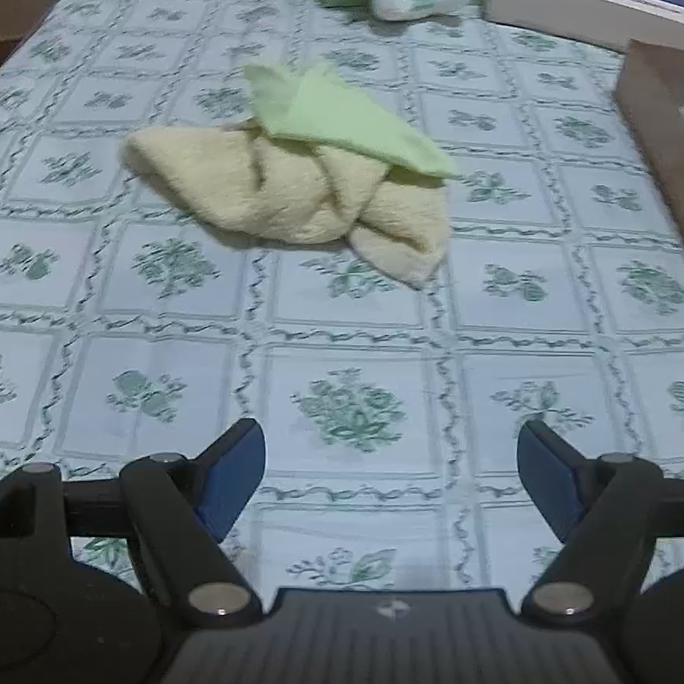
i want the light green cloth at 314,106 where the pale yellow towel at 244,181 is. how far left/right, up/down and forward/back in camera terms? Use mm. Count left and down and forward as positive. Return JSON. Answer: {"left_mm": 43, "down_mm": 44, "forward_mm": 5}
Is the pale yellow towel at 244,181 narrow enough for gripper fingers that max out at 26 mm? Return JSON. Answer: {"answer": false}
